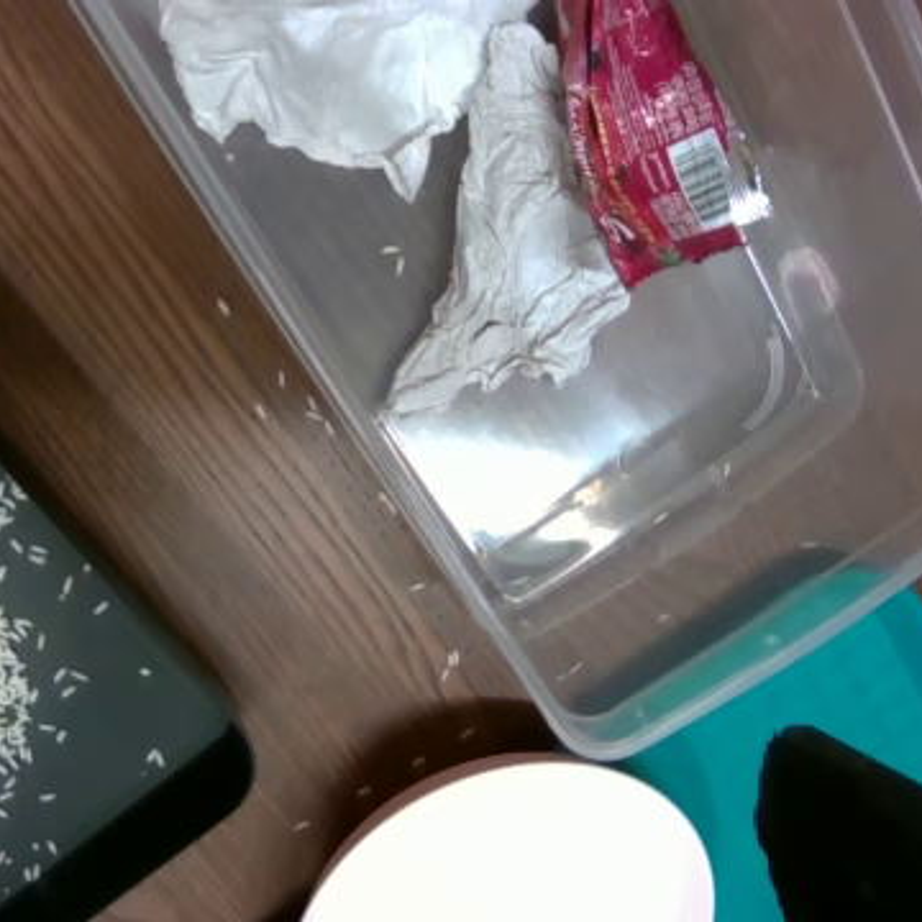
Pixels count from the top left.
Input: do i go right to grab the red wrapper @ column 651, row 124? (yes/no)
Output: Yes.
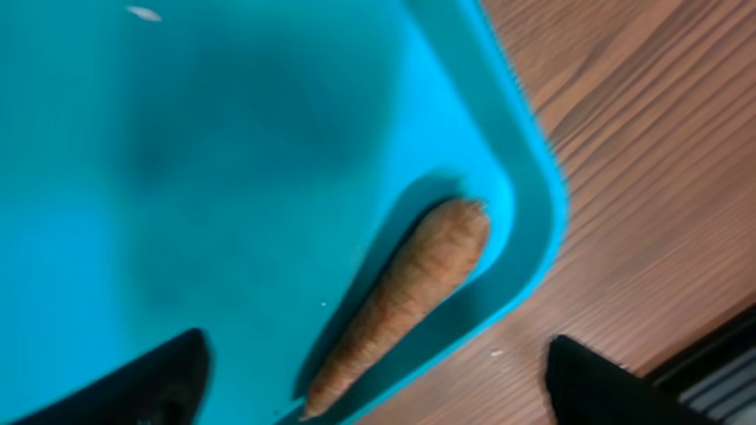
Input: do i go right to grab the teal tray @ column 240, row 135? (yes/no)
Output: No.
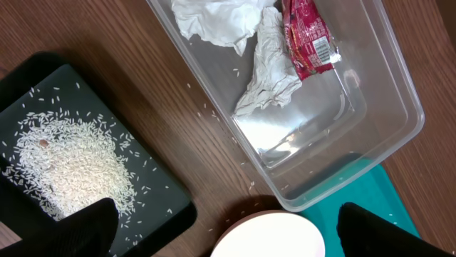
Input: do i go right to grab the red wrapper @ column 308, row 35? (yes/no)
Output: Yes.
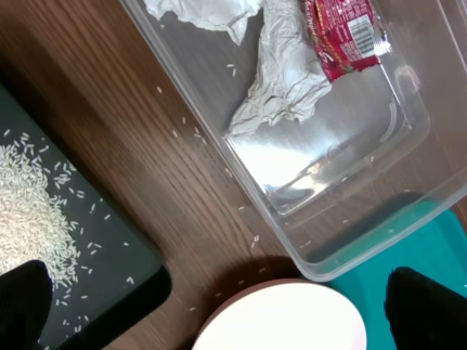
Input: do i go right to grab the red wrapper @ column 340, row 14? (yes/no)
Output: Yes.
